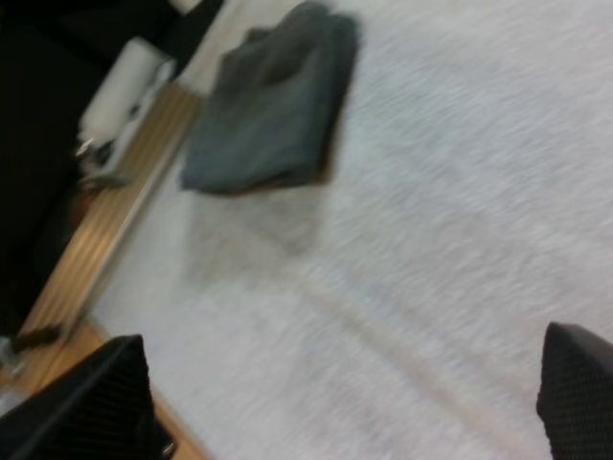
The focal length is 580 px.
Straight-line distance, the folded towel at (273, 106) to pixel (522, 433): 12.3 in.
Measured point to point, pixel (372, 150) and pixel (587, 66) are 6.3 in apart.
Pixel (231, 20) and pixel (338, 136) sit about 9.4 in from each other.
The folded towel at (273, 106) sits 19.5 in from the camera.
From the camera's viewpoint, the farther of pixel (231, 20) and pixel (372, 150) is pixel (231, 20).
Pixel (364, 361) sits 16.1 in from the camera.
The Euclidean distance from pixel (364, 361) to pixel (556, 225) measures 6.1 in.
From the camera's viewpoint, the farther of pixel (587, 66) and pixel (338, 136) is pixel (338, 136).
